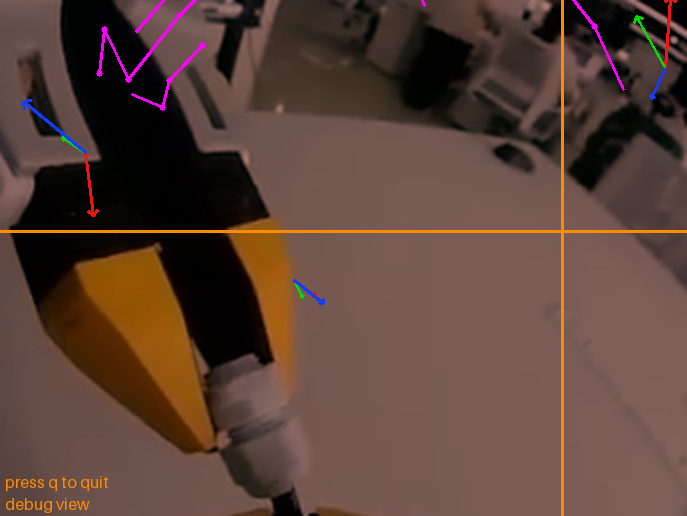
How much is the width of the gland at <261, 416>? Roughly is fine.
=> ~2 cm.
